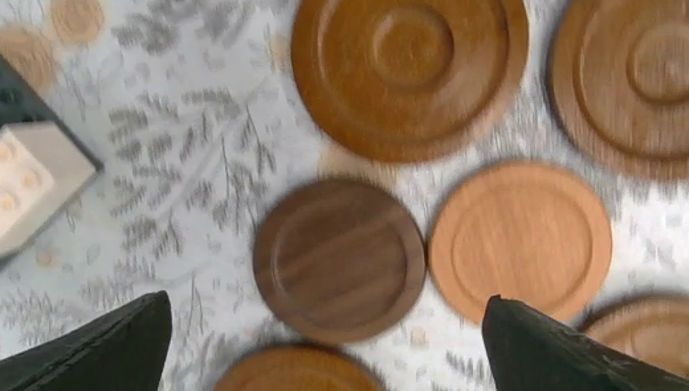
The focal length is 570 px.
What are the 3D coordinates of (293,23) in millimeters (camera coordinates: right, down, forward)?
(-24, -80, 271)

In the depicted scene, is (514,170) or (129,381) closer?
(129,381)

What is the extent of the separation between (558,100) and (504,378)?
0.173 meters

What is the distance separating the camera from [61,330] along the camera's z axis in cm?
31.7

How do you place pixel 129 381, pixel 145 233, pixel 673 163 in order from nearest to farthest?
1. pixel 129 381
2. pixel 673 163
3. pixel 145 233

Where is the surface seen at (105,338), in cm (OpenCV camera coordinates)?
(-4.6, 2.8, 10.7)

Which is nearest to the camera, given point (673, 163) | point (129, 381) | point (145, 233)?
point (129, 381)

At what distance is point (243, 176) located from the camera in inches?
11.63

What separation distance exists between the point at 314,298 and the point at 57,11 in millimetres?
195

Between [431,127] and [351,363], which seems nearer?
[431,127]

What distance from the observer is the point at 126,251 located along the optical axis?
0.307 m

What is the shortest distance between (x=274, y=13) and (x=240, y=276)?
0.442ft

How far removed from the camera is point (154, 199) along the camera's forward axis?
0.301 metres

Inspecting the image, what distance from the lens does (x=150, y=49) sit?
287mm

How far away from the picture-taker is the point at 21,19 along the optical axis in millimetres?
290

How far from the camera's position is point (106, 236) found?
1.005 ft

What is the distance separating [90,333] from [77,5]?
0.232 metres

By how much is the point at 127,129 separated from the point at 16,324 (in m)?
0.135

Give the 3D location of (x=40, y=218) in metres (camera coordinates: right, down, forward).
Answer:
(-0.152, 0.011, 0.281)

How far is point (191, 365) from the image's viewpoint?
0.315 m

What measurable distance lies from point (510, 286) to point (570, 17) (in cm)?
13.0

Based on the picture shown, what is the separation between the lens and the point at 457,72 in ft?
0.896
